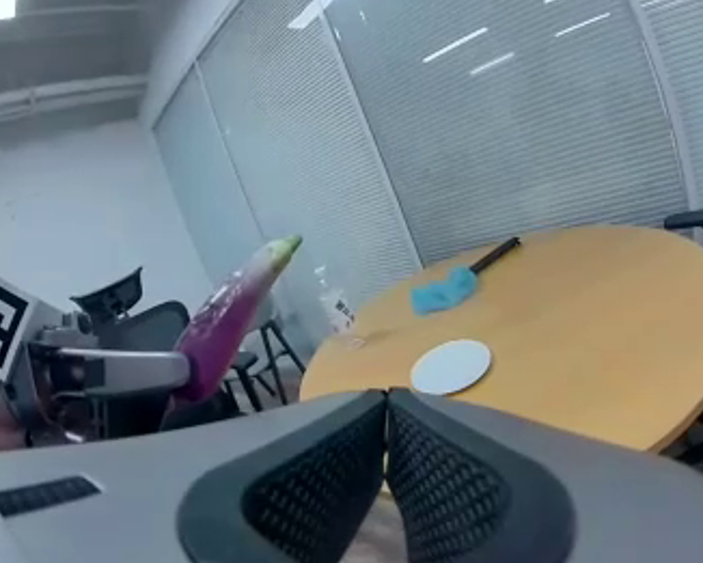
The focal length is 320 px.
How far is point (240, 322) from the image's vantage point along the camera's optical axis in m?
0.263

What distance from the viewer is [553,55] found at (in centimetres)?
75.3

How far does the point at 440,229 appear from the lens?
4.289ft

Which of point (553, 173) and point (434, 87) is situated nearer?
point (553, 173)

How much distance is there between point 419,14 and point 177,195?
8.245 ft

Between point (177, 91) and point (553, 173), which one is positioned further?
point (177, 91)

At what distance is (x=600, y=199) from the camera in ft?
2.842

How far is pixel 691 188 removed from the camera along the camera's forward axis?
66.0 centimetres

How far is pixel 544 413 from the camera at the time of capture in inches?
15.39

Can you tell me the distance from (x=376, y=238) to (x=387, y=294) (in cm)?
47.8

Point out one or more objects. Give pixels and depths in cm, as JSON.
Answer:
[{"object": "table", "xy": [568, 322], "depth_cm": 53.1}]

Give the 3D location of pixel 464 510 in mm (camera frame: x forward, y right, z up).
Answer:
(66, 24, -54)

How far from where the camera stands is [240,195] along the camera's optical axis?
2083 mm

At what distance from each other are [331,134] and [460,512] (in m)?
1.556

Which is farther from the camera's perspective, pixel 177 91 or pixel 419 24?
pixel 177 91

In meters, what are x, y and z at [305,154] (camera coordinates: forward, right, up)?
(1.585, -0.247, 0.640)

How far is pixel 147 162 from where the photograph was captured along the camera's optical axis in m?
2.653

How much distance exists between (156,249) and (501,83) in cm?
287.4
